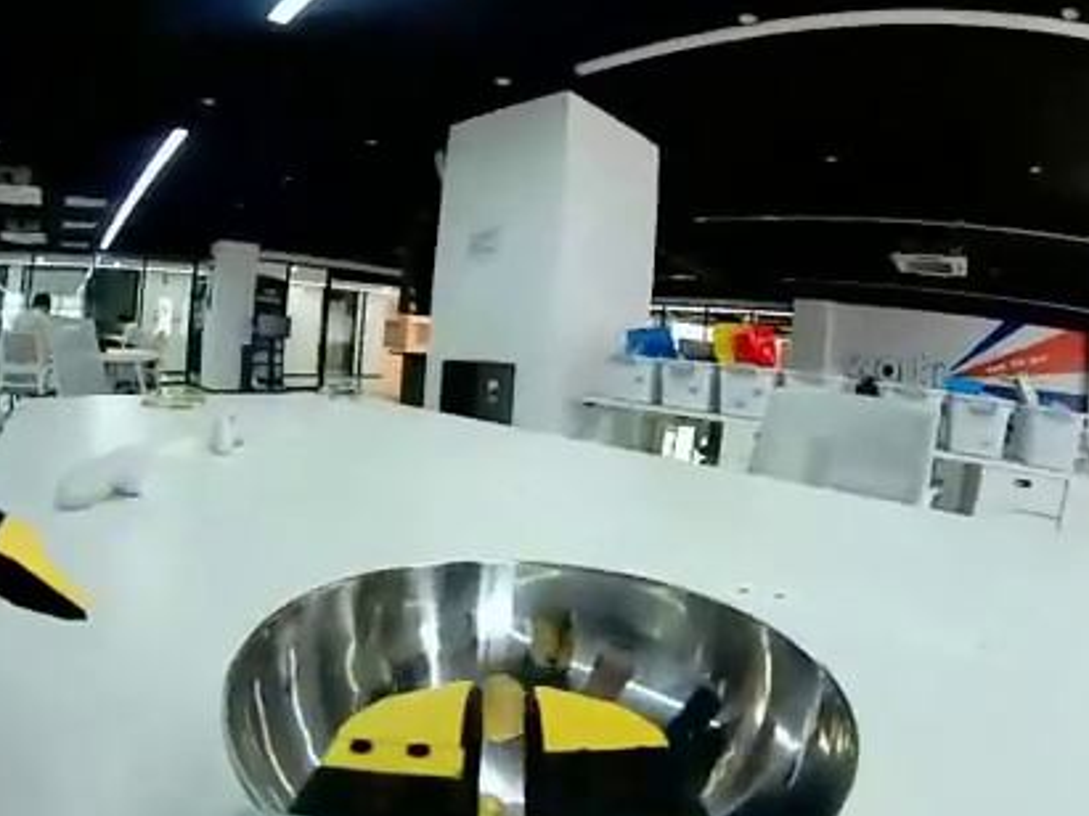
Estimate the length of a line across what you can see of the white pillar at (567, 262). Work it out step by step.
Real span ≈ 133.9 cm
Edge pixels: (438, 250), (649, 271)
Span in pixels = √((649 − 438)² + (271 − 250)²) = 212 px
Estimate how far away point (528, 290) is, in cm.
296.8
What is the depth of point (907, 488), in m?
1.111
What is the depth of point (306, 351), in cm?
568.0
